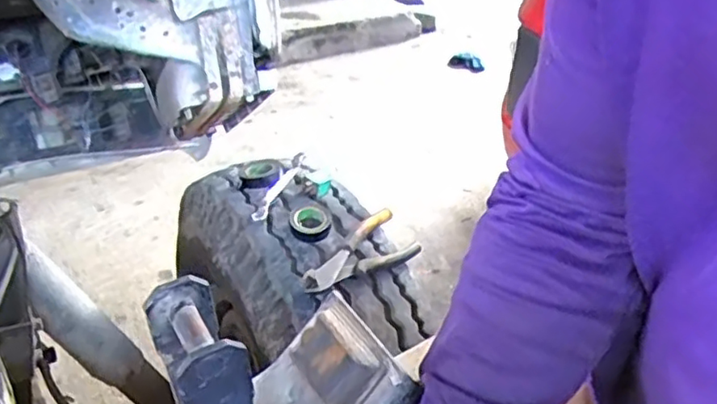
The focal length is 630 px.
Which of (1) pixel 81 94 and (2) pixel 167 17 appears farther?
(1) pixel 81 94

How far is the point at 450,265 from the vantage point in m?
1.761

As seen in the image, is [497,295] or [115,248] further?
[115,248]

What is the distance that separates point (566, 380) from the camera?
1.113 feet

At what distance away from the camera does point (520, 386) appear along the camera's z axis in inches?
13.27

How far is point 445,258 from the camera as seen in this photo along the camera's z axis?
1.796 metres

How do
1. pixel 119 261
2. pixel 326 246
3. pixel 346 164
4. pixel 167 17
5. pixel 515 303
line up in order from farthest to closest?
1. pixel 346 164
2. pixel 119 261
3. pixel 167 17
4. pixel 326 246
5. pixel 515 303

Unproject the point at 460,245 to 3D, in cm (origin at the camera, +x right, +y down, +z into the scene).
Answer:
(30.1, 12.7, 185.6)

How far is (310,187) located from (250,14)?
0.452 meters

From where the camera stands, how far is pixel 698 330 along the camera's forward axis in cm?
28.9

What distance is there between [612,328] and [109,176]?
1.606 m

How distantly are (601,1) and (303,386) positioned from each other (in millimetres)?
279

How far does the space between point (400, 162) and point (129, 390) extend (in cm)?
161.8

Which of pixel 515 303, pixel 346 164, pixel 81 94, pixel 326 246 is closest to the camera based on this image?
pixel 515 303

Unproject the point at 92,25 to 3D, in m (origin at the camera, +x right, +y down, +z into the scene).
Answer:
(-0.398, -0.264, 0.942)

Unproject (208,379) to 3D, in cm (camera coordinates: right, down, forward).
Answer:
(-7.3, 8.6, 30.7)

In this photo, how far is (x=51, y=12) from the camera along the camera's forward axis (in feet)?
2.896

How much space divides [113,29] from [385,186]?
1.424 m

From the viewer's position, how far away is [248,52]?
108.7cm

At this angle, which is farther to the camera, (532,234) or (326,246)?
(326,246)

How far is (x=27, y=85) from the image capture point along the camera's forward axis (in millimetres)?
1200

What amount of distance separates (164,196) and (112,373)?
3.506 ft

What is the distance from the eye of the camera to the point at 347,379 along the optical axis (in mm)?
367
